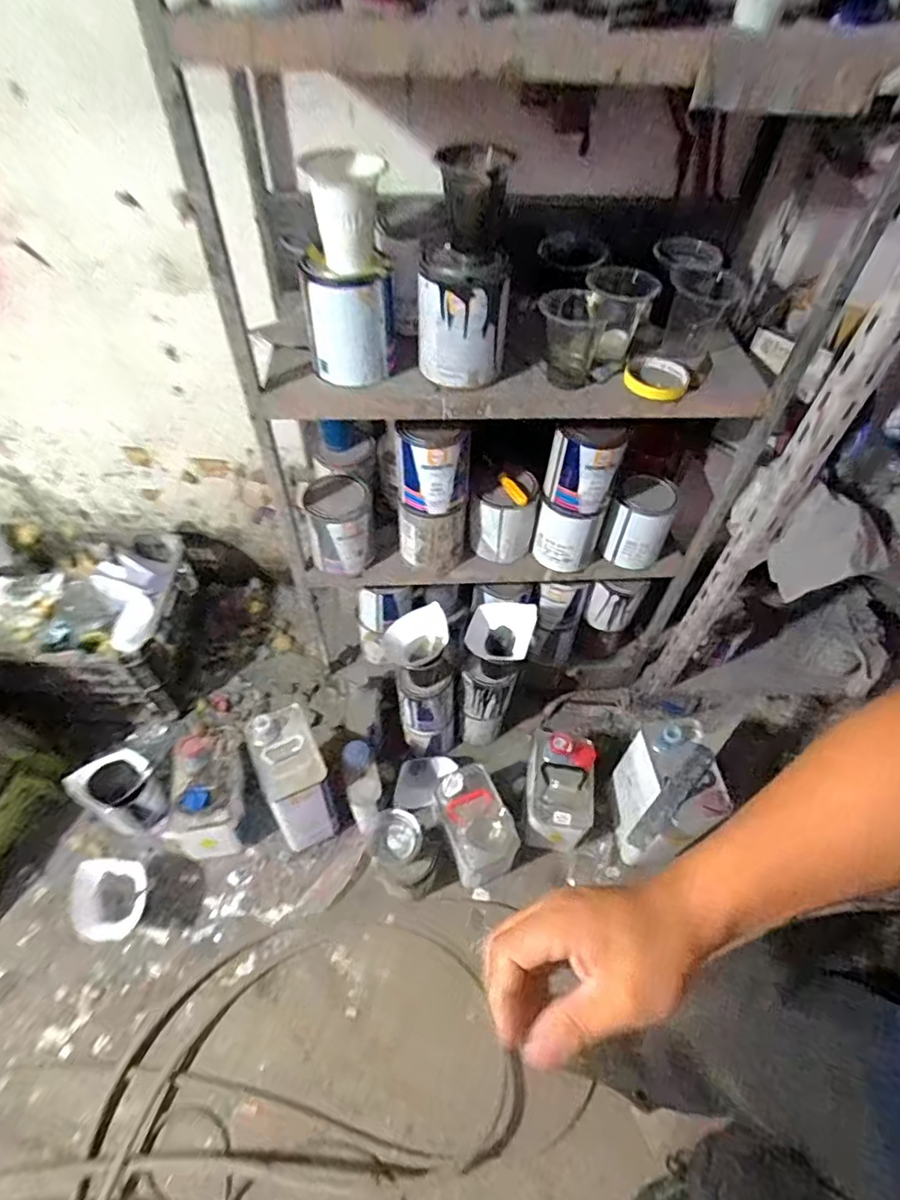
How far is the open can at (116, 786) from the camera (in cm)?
112.2
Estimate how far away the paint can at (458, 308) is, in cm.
71.5
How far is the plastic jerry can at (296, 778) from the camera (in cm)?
110.9
